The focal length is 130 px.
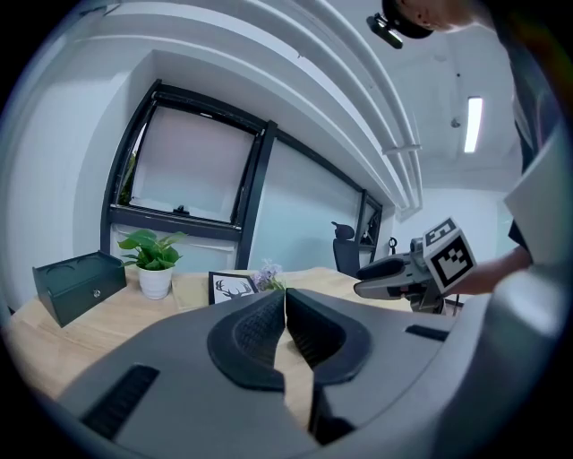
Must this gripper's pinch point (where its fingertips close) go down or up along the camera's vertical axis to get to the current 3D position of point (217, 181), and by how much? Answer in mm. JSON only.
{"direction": "up", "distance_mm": 384}

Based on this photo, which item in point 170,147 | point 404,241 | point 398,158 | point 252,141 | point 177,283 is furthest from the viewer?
point 404,241

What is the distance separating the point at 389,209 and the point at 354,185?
52.58 inches

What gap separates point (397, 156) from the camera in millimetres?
1196

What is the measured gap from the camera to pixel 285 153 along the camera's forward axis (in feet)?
3.704

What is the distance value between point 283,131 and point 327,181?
0.746m

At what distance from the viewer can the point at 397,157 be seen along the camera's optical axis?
1.204 metres

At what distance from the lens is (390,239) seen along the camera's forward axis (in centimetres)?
211.0

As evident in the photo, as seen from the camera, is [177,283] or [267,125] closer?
[177,283]

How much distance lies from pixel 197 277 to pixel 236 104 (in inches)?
43.28

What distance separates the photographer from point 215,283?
1.193 ft

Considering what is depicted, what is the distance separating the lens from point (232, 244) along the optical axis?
36.59 inches

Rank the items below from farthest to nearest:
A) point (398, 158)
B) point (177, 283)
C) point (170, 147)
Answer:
1. point (398, 158)
2. point (170, 147)
3. point (177, 283)

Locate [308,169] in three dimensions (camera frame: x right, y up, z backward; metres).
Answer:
(0.236, 0.575, -1.306)

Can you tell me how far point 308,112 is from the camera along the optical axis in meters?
0.795

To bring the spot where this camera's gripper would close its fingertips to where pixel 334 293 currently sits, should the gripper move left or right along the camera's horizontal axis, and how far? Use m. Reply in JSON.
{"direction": "right", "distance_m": 0.222}

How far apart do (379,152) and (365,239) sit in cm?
181.2

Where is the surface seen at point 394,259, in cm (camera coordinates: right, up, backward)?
(20.3, -6.2, -20.7)

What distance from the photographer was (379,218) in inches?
98.19

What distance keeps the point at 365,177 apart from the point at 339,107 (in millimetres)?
980

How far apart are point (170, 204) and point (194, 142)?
0.464 meters

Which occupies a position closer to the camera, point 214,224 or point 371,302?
point 371,302

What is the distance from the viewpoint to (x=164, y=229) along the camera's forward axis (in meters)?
0.637

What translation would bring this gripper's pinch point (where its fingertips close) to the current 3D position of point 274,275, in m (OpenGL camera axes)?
(-0.050, -0.138, -0.392)

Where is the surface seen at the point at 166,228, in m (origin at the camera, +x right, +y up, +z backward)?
(-0.701, -0.012, -0.642)

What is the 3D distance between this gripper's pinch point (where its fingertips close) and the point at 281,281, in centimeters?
40.4

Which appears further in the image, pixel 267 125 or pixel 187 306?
pixel 267 125
